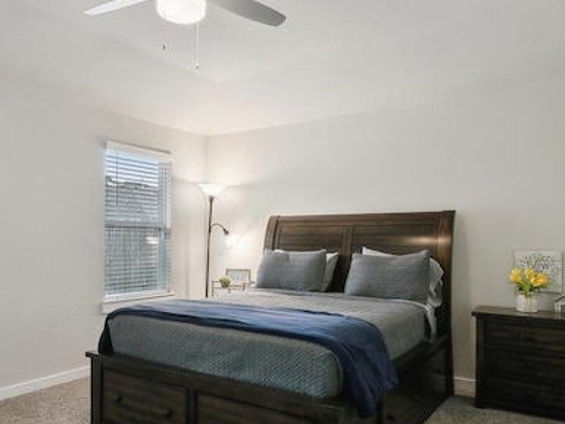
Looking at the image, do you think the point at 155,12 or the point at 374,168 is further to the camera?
the point at 374,168

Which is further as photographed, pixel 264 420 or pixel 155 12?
pixel 155 12

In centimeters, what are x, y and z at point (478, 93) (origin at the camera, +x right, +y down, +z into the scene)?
(158, -96, 430)

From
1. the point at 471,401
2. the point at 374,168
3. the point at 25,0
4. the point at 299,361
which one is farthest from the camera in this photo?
the point at 374,168

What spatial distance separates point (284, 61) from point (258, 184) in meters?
1.62

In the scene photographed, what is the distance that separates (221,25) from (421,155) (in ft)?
6.95

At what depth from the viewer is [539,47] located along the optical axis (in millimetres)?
3682

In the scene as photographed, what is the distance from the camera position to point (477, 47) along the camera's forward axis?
375 cm

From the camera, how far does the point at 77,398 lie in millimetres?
3624

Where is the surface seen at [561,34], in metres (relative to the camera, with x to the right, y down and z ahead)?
(1.80, -1.15, 3.52)

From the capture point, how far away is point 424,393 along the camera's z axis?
345 cm

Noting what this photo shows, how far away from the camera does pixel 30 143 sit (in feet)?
12.6

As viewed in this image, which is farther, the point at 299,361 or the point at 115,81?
the point at 115,81

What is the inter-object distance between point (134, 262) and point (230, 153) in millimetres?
1655

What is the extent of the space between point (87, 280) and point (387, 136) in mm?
3027

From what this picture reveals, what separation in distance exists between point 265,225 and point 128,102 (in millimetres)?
1885

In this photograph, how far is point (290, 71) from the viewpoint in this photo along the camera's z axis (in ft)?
14.0

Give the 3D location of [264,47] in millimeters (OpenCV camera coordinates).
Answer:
(-153, -1237, 3794)

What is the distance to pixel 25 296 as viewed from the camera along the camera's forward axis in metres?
3.77

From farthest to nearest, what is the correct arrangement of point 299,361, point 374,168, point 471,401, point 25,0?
point 374,168 → point 471,401 → point 25,0 → point 299,361

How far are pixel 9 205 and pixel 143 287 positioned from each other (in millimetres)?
1662

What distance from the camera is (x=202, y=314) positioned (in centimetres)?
292

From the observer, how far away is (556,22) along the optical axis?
11.2 ft
